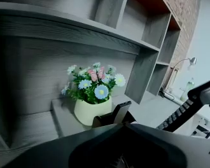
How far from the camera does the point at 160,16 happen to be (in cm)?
37.9

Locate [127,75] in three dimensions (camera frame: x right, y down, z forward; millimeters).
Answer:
(138, -53, 579)

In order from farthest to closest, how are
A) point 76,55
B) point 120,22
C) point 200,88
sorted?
point 76,55 > point 120,22 > point 200,88

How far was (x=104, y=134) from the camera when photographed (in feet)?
0.272

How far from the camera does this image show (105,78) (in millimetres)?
285

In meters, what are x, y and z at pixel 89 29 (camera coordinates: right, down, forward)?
(-0.051, -0.170, 0.276)

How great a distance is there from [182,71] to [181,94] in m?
1.097

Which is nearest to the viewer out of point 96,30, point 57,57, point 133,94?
point 96,30

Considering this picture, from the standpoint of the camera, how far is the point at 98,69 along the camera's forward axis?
260 mm

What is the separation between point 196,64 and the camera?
131.2 centimetres

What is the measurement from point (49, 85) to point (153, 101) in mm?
627

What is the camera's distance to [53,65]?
0.318 meters

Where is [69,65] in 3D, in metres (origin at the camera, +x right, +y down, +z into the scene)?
(-0.134, -0.068, 0.351)

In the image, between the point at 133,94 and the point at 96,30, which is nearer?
the point at 96,30

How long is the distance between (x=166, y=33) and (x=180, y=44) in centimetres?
68.9

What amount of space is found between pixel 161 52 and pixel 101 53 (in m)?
0.517

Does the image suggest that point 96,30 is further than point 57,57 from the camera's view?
No

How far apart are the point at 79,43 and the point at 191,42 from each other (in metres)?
2.123

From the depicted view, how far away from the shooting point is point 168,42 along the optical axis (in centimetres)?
57.1

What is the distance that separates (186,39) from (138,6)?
1.324 m

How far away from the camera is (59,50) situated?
305mm

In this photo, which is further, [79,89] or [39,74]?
[39,74]

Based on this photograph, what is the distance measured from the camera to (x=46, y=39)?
0.871 feet
